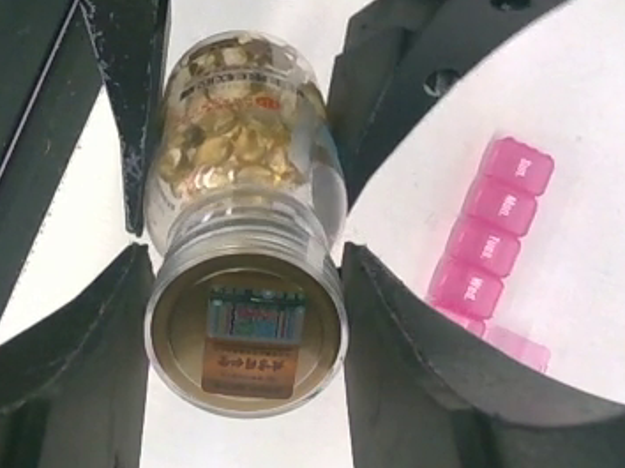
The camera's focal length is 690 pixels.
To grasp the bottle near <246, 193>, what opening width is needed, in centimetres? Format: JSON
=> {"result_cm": 4.9}
